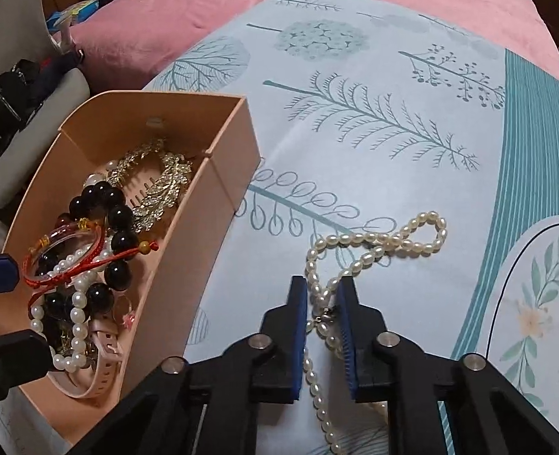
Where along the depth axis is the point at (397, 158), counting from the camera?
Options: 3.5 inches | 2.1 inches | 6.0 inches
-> 6.0 inches
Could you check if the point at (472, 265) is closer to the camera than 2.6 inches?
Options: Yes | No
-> No
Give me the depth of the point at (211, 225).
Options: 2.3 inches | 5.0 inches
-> 5.0 inches
